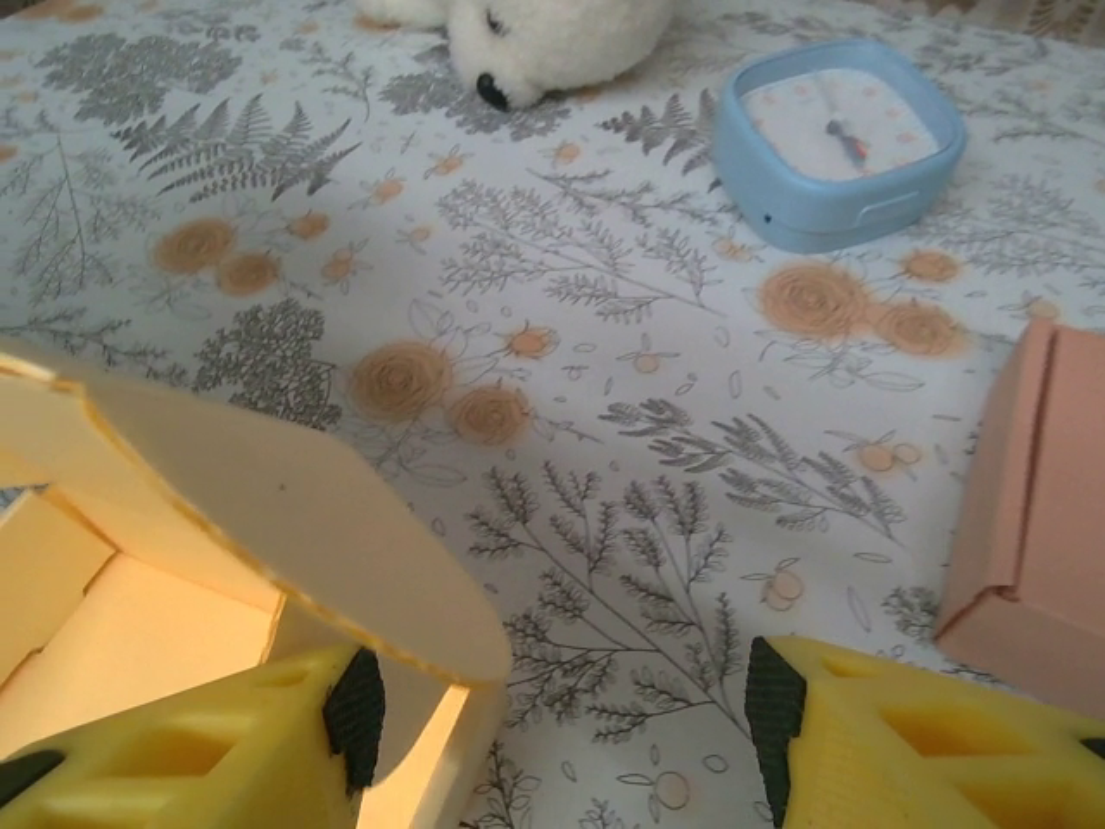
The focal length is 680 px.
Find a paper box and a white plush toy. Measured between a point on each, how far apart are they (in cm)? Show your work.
Paper box: at (1022, 612), depth ~ 16.3 cm
White plush toy: at (520, 50), depth ~ 34.3 cm
Difference across the image ~ 26.9 cm
Depth difference = 34.3 - 16.3 = 18.0 cm
Total distance = sqrt(difference across the image**2 + depth difference**2) = sqrt(26.9**2 + 18.0**2) = 32.4 cm
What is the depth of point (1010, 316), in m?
0.268
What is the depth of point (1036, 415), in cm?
19.7
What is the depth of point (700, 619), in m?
0.206
